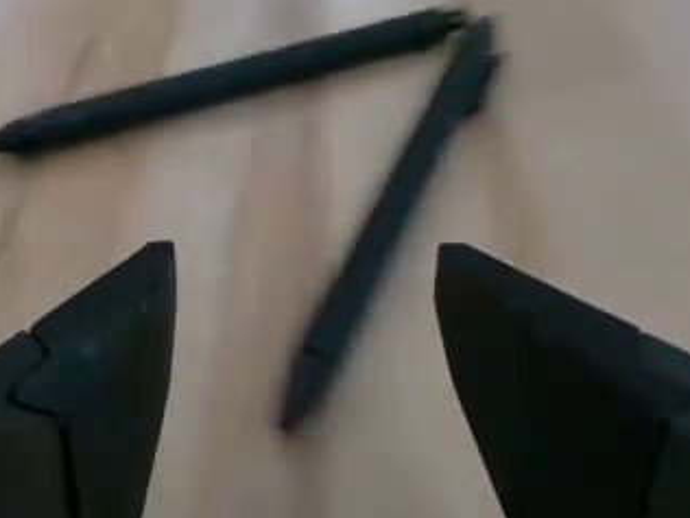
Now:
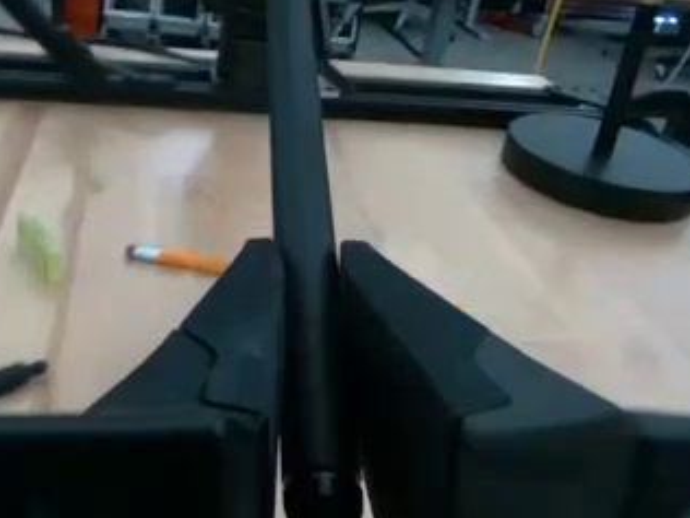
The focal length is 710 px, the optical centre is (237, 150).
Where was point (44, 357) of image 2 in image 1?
[457, 7]
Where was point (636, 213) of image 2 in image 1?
out of view
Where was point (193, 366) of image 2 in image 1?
on the gripper
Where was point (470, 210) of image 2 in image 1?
out of view
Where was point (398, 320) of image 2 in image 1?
on the gripper
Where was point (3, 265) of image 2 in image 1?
out of view
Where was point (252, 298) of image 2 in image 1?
on the gripper
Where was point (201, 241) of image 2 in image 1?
out of view
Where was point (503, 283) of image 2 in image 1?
out of view
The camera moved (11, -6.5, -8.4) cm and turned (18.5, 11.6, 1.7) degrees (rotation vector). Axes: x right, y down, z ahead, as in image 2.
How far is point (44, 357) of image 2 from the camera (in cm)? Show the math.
Same point in image 1: (457, 7)
Lens distortion: small
Without the rotation = (457, 7) rotated by (-18.5, -11.6, -1.7) degrees = (303, 236)
Shift in x = 303 - 44 = 259 px
Pixels from centre = 303 - 237 = 66 px
Depth = (focal length × move right - pixels from centre × move ahead) / shift = (710 × 11 - 66 × (-8.4)) / 259 = (7810 - (-554.4)) / 259 = 8364.4 / 259 = 32.3 cm
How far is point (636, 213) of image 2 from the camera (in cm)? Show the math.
Same point in image 1: out of view, so can't triangulate
Estimated depth ≈ 51.2 cm
